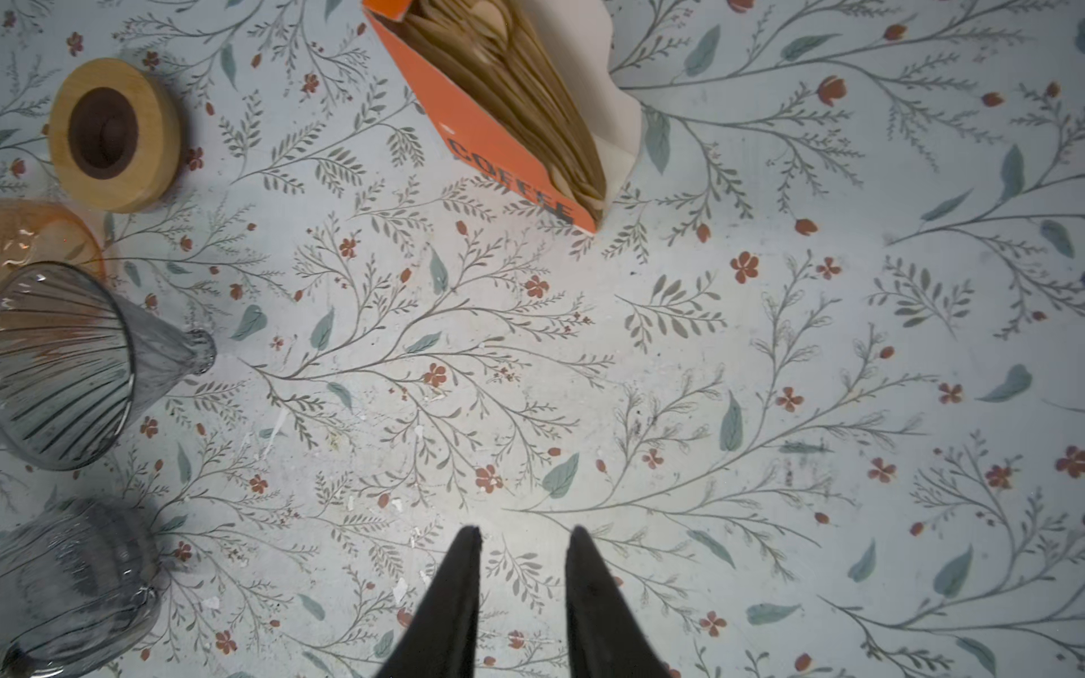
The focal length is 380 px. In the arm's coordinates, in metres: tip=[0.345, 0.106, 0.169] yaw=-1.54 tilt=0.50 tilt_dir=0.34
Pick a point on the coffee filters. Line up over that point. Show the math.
Coffee filters: pixel (529, 88)
Going straight down, the gripper lands at: (558, 414)
Gap right in the picture ≈ -0.006 m
Gap up in the picture ≈ 0.148 m
Picture right, in the arm's axes = (cos(yaw), sin(yaw)) = (cos(-1.54), sin(-1.54)) = (0.031, -1.000)
Picture up, in the arm's axes = (-sin(yaw), cos(yaw)) = (1.000, 0.031)
Move = gap right × picture right + gap up × picture up = -0.006 × (0.031, -1.000) + 0.148 × (1.000, 0.031) = (0.148, 0.011) m
Goal = tip + move = (0.345, 0.106) + (0.148, 0.011) = (0.493, 0.117) m
Length of the move = √(0.148² + 0.011²) = 0.148 m
Lined up before moving (within 0.02 m)? 0.148 ≥ 0.02, so no
